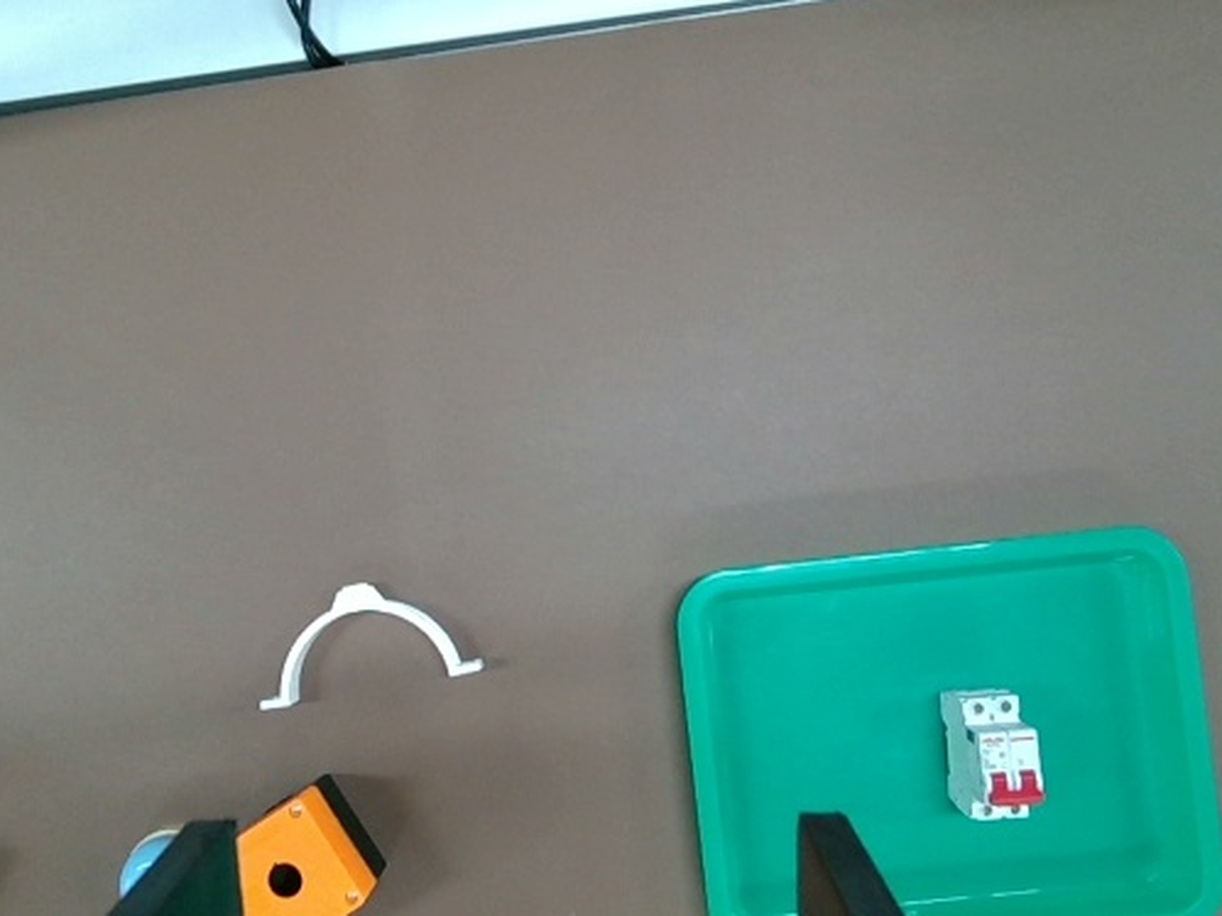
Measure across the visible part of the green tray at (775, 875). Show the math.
Real size ≈ 33.6 cm
Edges: (691, 780), (1207, 725)
Size in the image = √((1207 - 691)² + (780 - 725)²) = 519 px
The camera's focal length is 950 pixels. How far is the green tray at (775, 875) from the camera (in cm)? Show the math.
Depth = focal length × real size / size in the image = 950 × 33.6 / 519 = 61.5 cm
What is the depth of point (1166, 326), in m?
0.64
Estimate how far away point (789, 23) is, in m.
0.66
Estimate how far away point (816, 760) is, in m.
0.64
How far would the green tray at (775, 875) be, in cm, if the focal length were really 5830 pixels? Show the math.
Depth = focal length × real size / size in the image = 5830 × 33.6 / 519 = 377.4 cm
